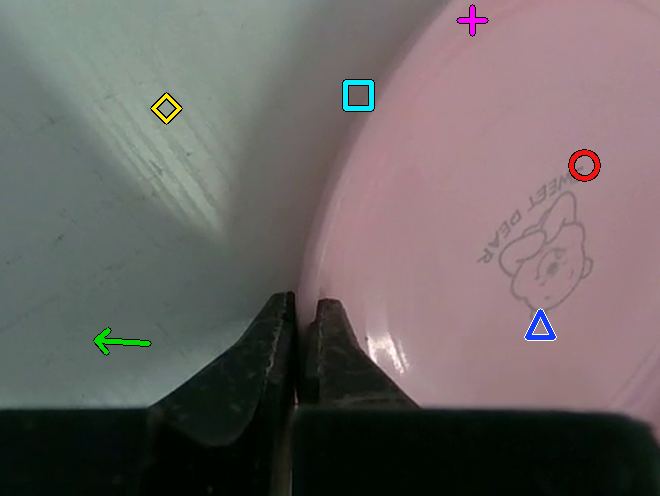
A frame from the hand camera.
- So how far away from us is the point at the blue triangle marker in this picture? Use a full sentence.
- Looking through the camera, the point at the blue triangle marker is about 19.1 centimeters away.
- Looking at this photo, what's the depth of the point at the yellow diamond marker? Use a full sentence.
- Seen from the camera, the point at the yellow diamond marker lies at a depth of 13.0 centimeters.
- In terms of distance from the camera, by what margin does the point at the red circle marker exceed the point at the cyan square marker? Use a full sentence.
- The point at the red circle marker is more remote from the camera than the point at the cyan square marker by 2.7 centimeters.
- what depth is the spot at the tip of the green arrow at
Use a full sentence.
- From the lens, the spot at the tip of the green arrow is about 13.5 centimeters away.
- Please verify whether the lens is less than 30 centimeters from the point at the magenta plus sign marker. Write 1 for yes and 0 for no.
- 1
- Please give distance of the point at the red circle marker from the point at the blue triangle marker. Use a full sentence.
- The distance from the point at the red circle marker to the point at the blue triangle marker is 5.2 centimeters.
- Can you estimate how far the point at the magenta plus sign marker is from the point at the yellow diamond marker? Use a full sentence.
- The real-world distance between the point at the yellow diamond marker and the point at the magenta plus sign marker is approximately 7.6 centimeters.
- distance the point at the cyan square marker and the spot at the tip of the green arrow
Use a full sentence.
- distance from the point at the cyan square marker to the spot at the tip of the green arrow is roughly 8.6 centimeters
